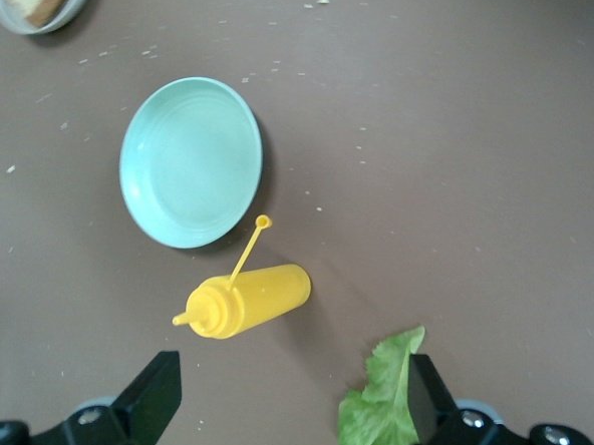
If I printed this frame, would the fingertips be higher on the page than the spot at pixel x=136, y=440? Yes.
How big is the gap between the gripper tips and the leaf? 260 millimeters.
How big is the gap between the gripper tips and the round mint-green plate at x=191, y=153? 371 millimeters.
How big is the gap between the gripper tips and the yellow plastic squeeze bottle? 137 millimeters.
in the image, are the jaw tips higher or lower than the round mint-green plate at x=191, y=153 Lower.
